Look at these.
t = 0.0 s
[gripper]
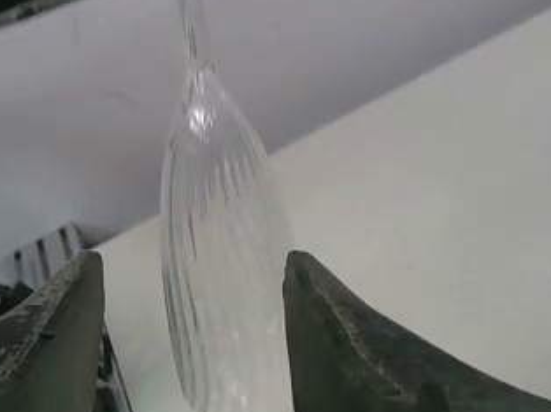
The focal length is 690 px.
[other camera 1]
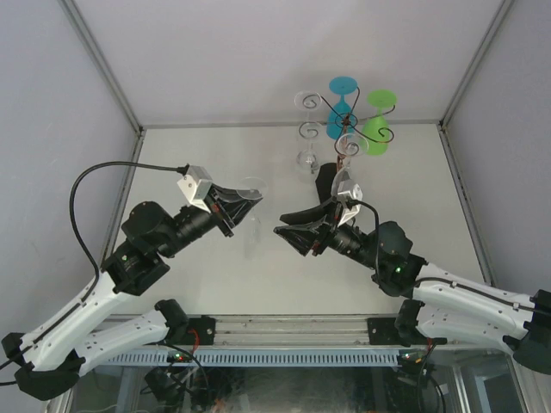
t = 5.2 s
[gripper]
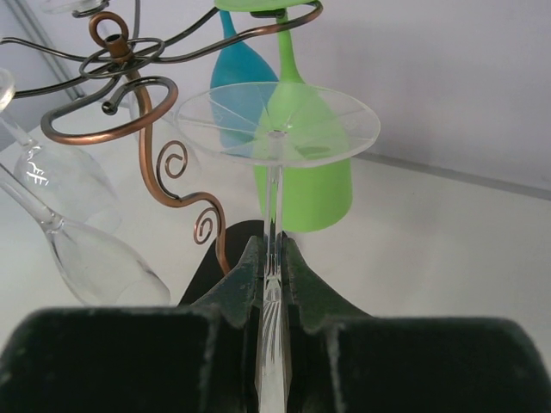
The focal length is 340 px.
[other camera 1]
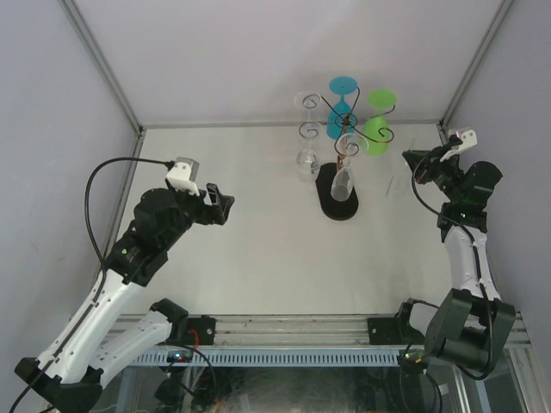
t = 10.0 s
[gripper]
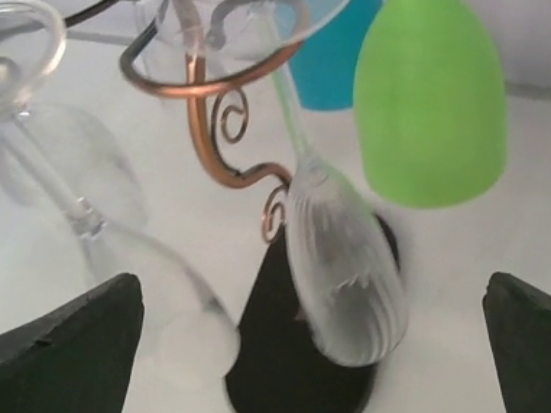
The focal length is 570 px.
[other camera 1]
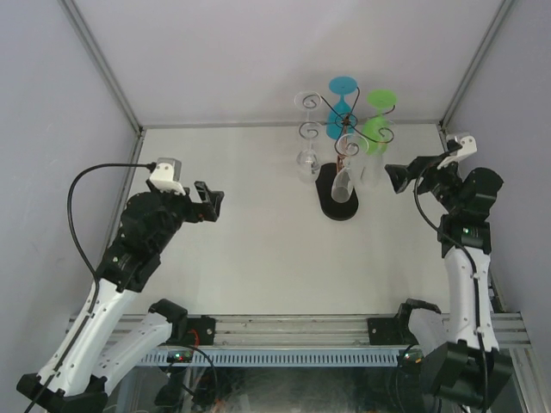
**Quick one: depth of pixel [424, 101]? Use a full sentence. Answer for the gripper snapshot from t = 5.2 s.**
Pixel [424, 101] is at a depth of 19.7 in.

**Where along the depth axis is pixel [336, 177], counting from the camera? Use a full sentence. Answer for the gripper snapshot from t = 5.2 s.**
The photo places pixel [336, 177] at a depth of 10.0 in.

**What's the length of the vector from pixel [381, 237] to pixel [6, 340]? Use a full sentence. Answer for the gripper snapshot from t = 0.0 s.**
The estimated distance from pixel [6, 340] to pixel [381, 237] is 21.8 in.

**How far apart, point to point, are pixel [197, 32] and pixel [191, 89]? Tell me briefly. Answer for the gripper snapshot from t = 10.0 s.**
Straight-line distance, pixel [197, 32] to pixel [191, 89]: 1.3 in.

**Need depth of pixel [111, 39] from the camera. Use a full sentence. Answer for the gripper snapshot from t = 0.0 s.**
In camera coordinates, pixel [111, 39] has a depth of 28.2 in.

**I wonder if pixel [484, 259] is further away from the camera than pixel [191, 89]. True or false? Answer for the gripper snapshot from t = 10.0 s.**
true

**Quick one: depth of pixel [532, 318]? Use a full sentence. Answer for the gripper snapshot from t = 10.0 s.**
The depth of pixel [532, 318] is 4.4 in.

